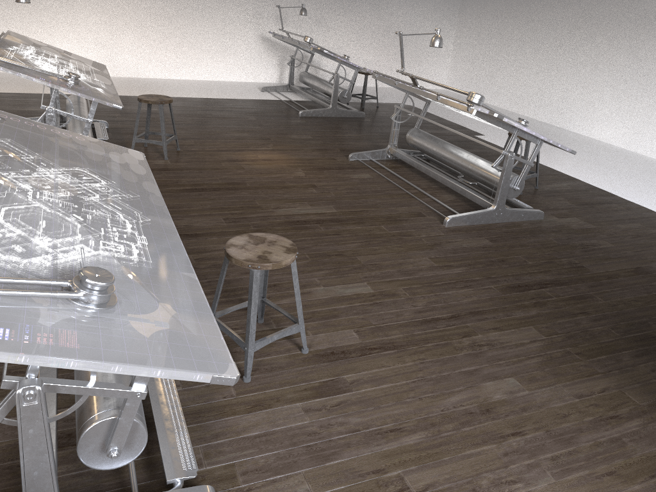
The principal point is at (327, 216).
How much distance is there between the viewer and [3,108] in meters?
6.29

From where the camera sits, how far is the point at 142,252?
6.35 feet

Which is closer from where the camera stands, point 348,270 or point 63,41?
point 348,270

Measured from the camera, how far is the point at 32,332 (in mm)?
1287

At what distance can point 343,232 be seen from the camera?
4024mm

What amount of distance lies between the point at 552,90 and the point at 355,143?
4.18 meters

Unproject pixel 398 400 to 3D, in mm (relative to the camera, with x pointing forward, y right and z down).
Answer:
(2399, 299, 777)

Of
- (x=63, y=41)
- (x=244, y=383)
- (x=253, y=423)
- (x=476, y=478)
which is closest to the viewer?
(x=476, y=478)

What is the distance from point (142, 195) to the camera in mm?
2497

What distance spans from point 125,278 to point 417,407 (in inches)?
52.4

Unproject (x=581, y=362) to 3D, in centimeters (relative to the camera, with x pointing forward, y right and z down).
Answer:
(280, 125, 72)

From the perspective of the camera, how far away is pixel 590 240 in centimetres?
438

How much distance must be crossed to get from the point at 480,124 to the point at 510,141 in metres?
4.12

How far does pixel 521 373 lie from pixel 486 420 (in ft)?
1.42

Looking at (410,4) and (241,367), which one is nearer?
(241,367)

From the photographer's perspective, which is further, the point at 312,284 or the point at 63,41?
the point at 63,41

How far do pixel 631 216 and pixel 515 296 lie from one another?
2323 mm

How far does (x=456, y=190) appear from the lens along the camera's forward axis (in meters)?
4.93

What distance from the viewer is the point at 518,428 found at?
2310 millimetres

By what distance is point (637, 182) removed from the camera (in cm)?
618

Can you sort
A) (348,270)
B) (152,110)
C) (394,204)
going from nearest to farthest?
(348,270) → (394,204) → (152,110)

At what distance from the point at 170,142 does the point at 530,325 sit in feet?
13.1

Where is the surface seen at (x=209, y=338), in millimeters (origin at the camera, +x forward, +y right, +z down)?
(1578, -331, 340)
